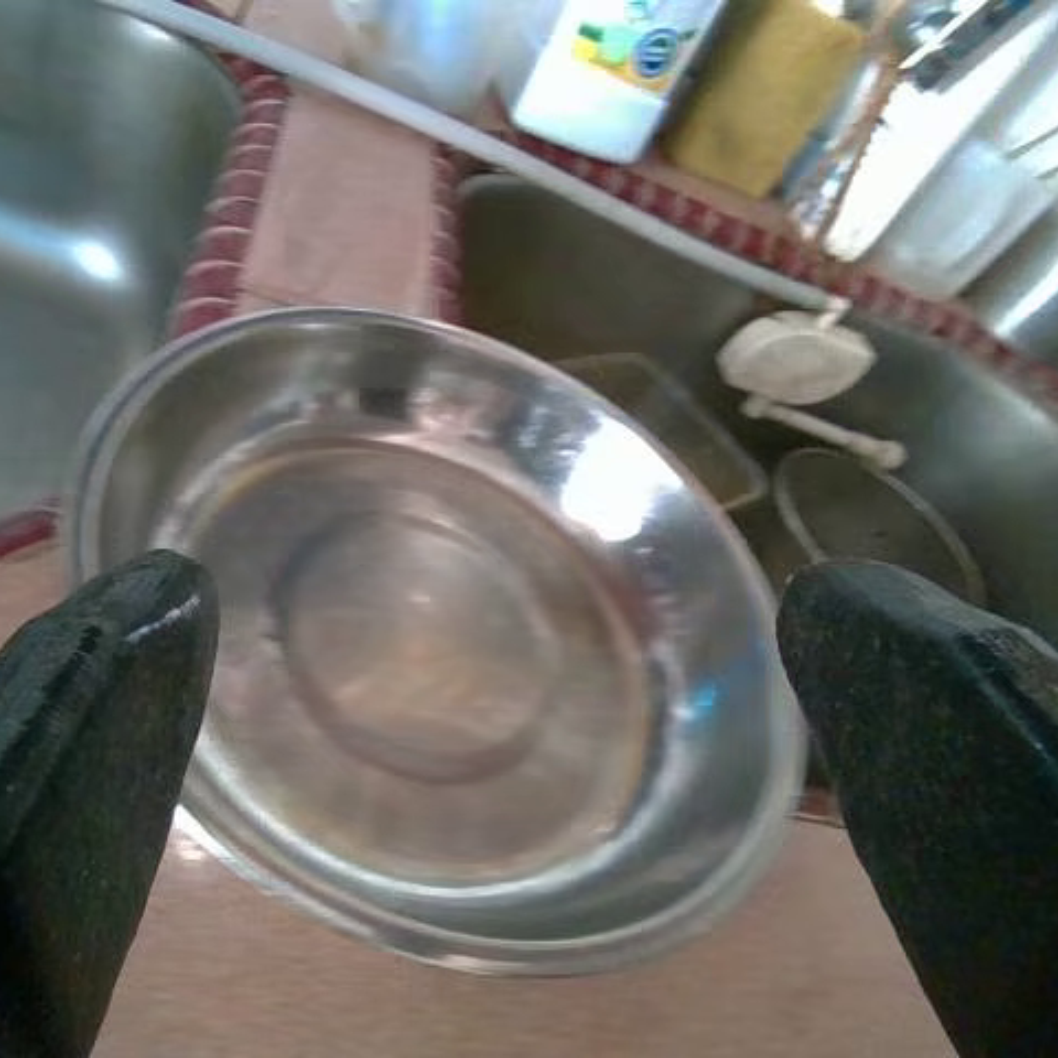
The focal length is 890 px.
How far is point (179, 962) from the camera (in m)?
0.144
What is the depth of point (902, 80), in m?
0.425
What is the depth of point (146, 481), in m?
0.175
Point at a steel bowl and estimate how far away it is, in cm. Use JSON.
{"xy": [433, 627], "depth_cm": 20.9}
